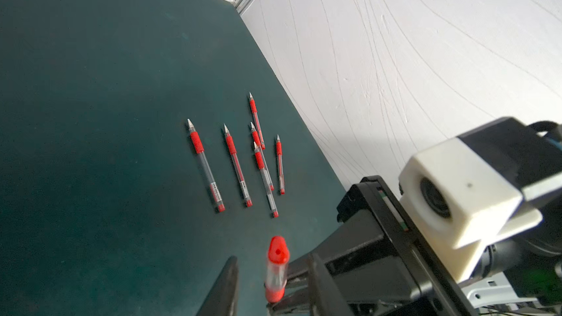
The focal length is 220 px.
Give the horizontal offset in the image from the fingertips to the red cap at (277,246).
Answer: Right by 0.2 cm
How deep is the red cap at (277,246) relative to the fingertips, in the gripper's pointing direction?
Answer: 0.8 cm
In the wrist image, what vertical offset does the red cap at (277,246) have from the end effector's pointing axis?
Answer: Up by 0.5 cm
